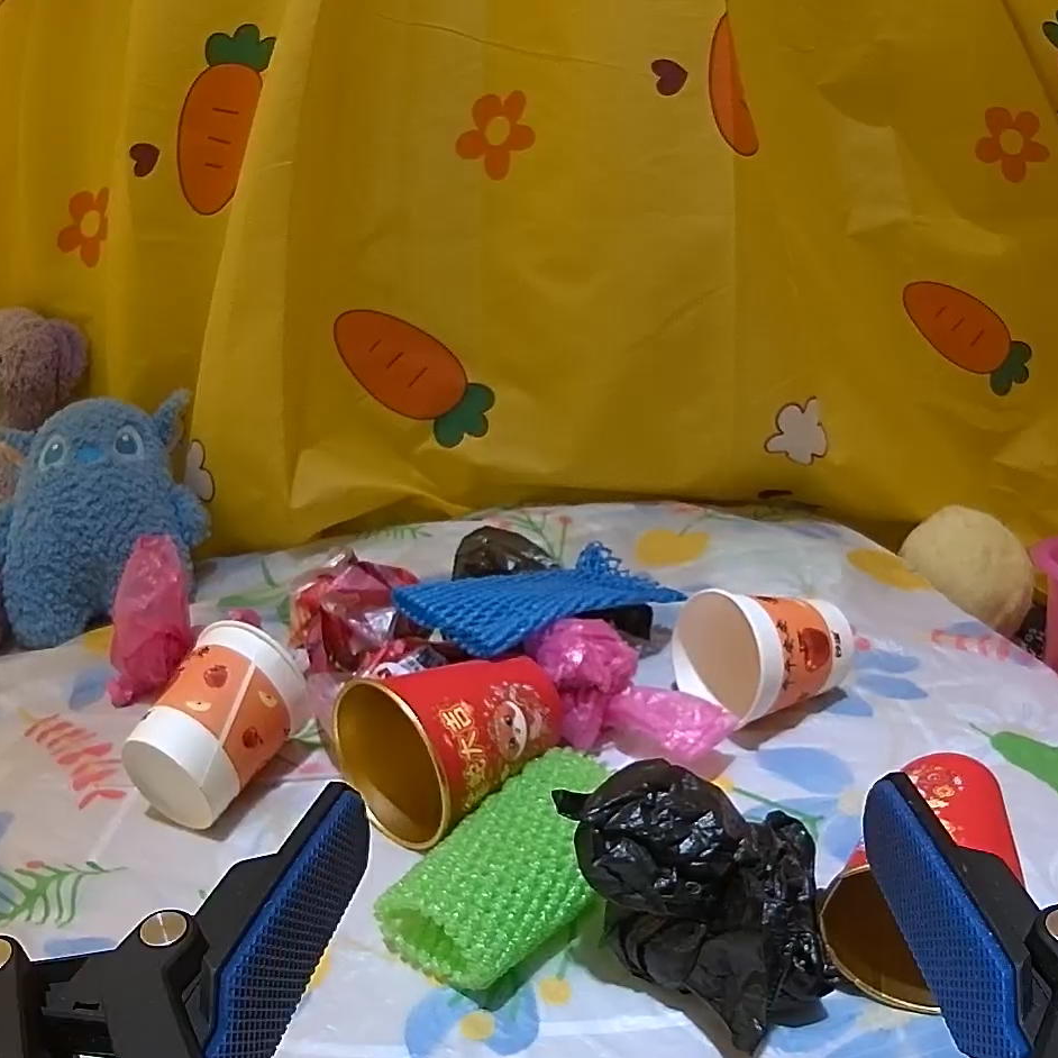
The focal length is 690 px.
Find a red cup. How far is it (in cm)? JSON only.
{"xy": [429, 741], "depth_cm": 23.8}
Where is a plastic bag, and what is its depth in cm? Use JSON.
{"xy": [710, 893], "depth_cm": 18.7}
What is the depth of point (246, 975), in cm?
6.6
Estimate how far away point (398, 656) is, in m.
0.34
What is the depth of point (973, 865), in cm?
8.2
